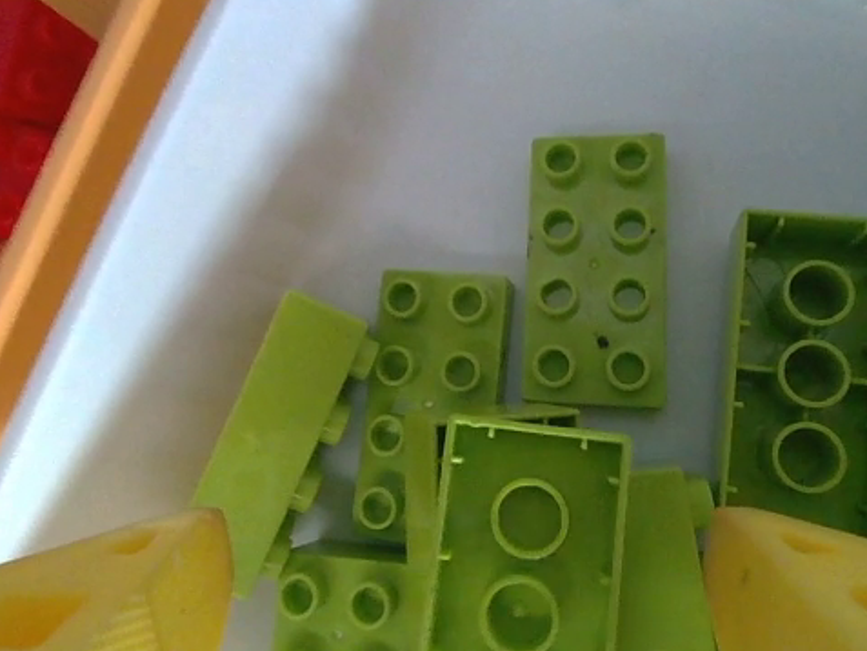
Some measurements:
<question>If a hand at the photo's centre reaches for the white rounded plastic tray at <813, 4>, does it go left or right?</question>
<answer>right</answer>
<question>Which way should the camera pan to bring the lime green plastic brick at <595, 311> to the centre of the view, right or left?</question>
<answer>right</answer>
